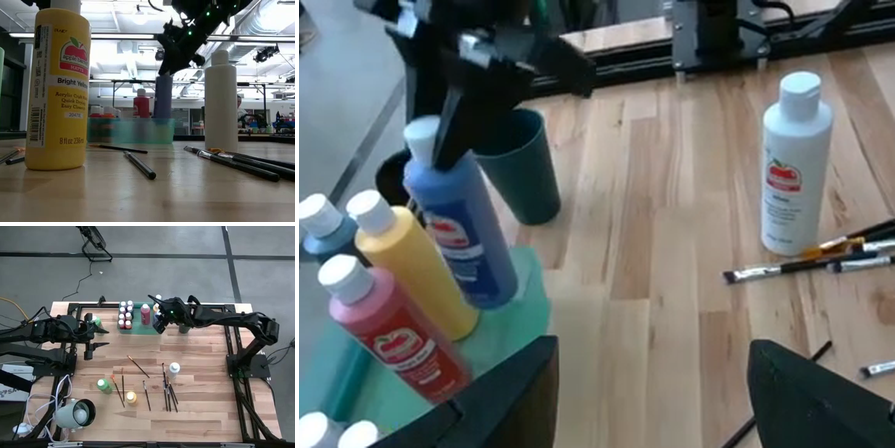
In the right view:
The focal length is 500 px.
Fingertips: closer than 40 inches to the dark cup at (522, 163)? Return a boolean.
True

